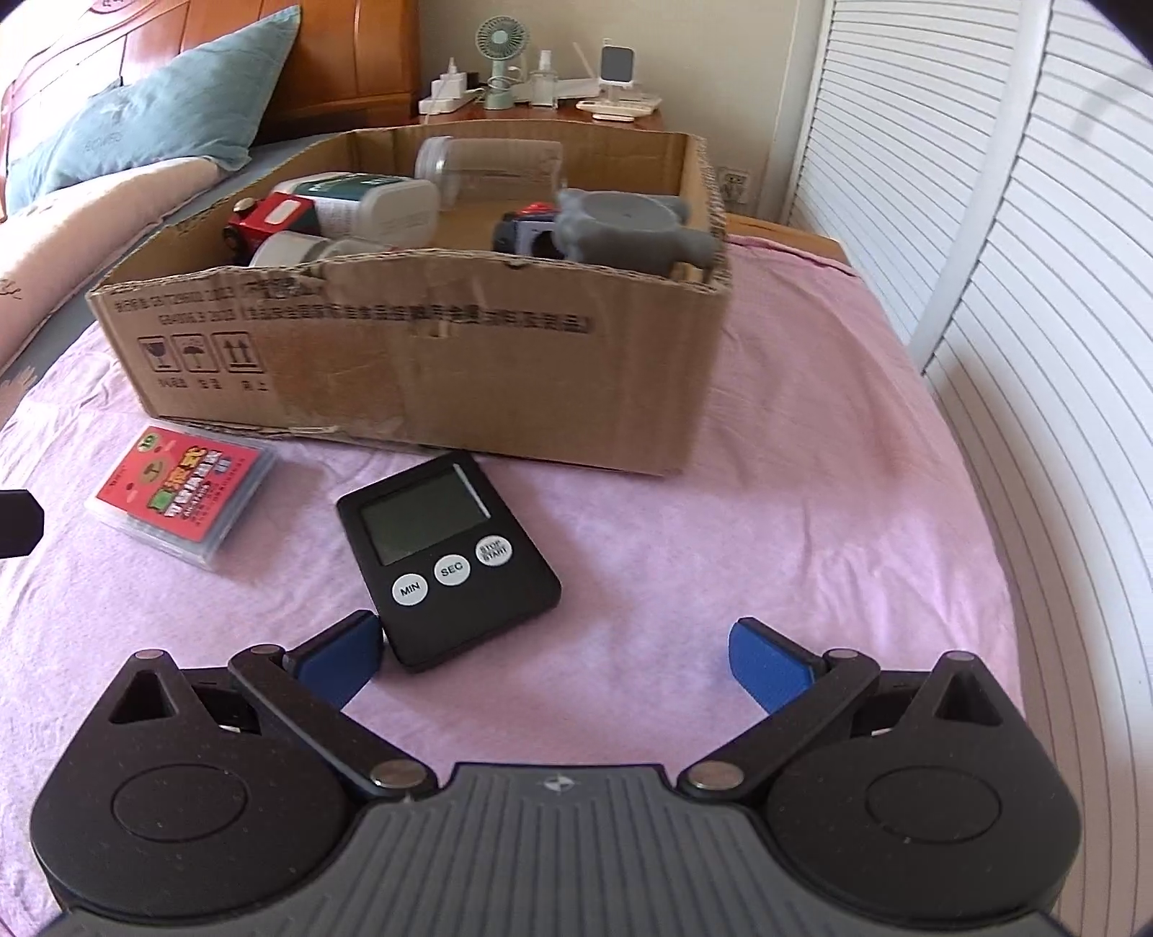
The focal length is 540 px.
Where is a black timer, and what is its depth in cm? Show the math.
Location: (450, 567)
Opposite edges: (369, 590), (515, 519)
Size in the image = √((515 − 369)² + (590 − 519)²) = 162 px
Physical size ≈ 5.0 cm
Distance = focal length × physical size / size in the image = 540 × 5.0 / 162 = 16.7 cm
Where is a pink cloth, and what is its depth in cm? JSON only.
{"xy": [822, 512], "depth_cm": 18.5}
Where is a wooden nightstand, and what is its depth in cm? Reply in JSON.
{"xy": [474, 112], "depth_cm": 83.5}
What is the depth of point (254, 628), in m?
0.148
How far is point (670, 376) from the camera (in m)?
0.149
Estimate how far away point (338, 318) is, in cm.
14.9
